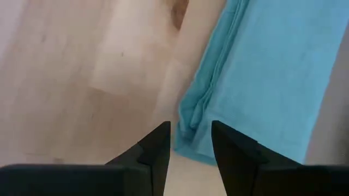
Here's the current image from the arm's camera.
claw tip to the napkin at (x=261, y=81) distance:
77 mm
